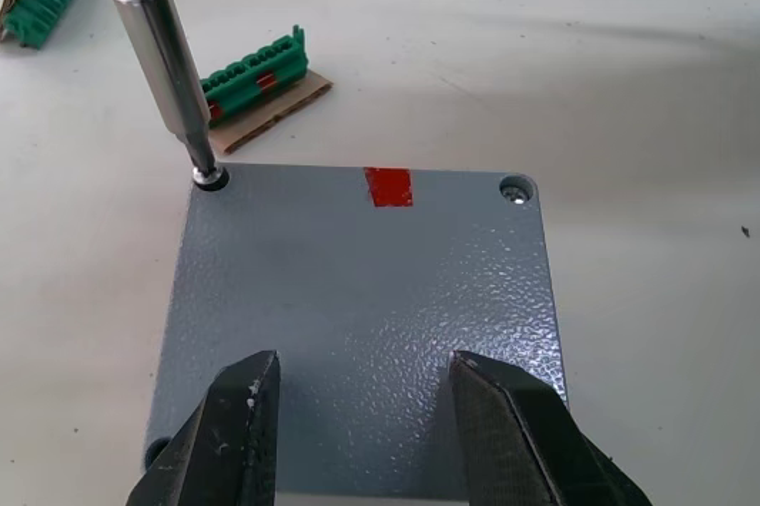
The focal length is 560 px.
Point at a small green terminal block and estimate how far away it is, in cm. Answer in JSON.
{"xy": [277, 66], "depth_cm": 18.7}
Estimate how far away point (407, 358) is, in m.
0.101
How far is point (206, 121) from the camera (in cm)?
11.5
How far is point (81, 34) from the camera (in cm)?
20.8
